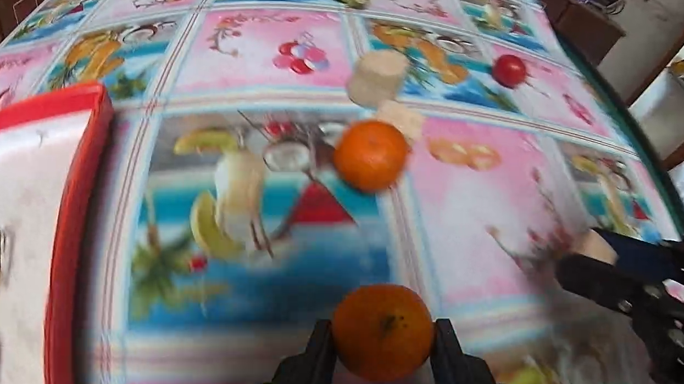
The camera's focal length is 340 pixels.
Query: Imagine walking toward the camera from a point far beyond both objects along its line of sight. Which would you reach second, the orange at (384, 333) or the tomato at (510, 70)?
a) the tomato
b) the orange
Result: b) the orange
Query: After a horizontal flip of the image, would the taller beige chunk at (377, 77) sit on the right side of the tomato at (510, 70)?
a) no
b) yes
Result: b) yes
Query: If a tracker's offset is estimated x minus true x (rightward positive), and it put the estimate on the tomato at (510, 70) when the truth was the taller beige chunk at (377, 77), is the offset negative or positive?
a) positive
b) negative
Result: a) positive
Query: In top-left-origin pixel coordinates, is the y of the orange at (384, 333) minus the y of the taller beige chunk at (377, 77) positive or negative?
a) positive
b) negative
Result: a) positive
